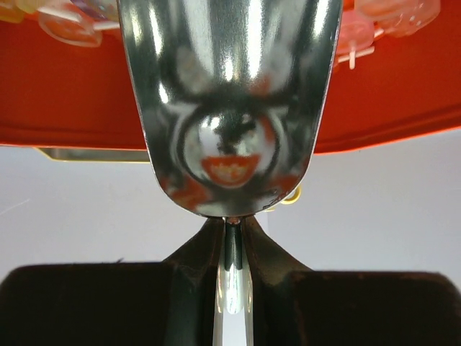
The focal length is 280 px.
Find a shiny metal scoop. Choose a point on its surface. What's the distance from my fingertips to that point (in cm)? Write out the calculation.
Where the fingertips would meet: pixel (233, 211), depth ≈ 14.9 cm
Shiny metal scoop: pixel (231, 75), depth ≈ 9.1 cm
Forward = object depth − fingertip depth = 9.1 − 14.9 = -5.8 cm
Right of the fingertips ≈ 0.0 cm
Down from the fingertips ≈ -5.1 cm
Total distance = √(forward² + right² + down²) = √((-5.8)² + 0.0² + (-5.1)²) = 7.7 cm
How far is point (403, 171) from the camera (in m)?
0.470
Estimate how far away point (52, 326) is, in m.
0.030
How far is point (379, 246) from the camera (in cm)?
50.3
